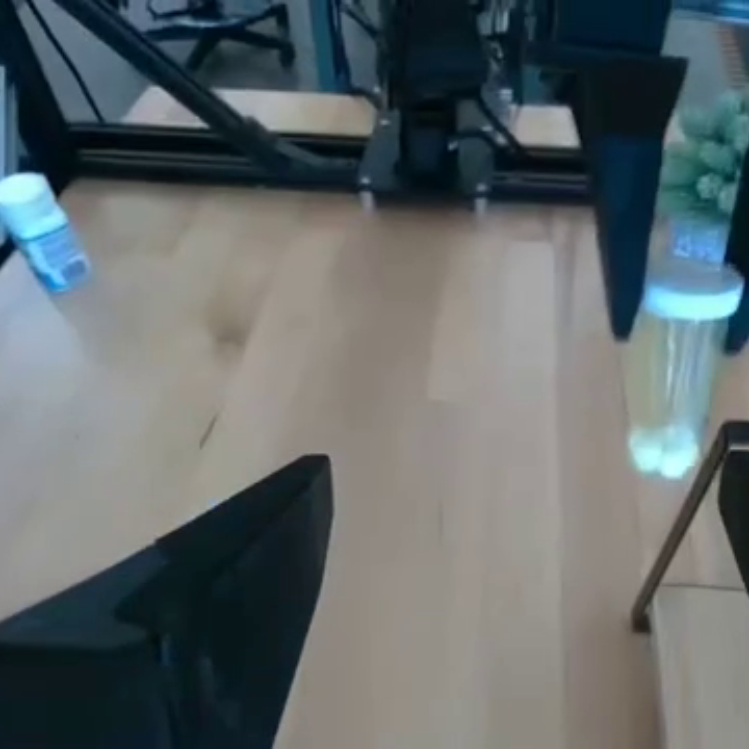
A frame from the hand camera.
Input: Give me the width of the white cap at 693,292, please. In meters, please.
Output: About 0.024 meters.
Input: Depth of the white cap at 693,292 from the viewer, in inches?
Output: About 6.8 inches.
